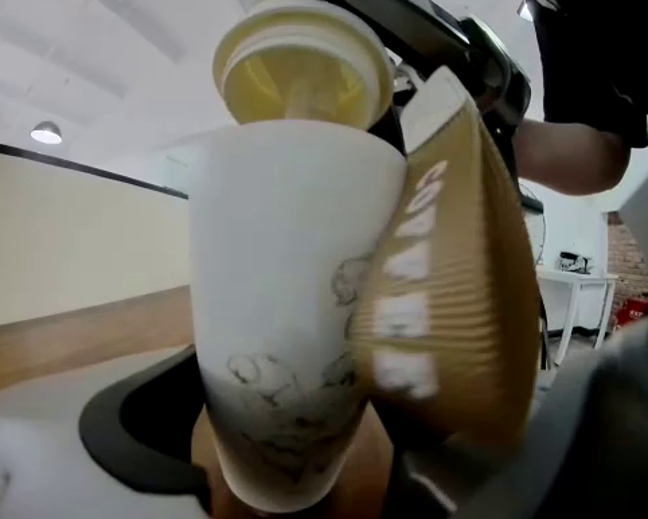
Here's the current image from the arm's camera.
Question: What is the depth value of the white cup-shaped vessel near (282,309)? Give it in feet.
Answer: approx. 0.2 feet

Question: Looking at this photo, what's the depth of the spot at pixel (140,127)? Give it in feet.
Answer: approx. 6.5 feet

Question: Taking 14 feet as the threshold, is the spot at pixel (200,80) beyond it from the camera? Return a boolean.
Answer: false

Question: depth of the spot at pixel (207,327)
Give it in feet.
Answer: approx. 0.2 feet

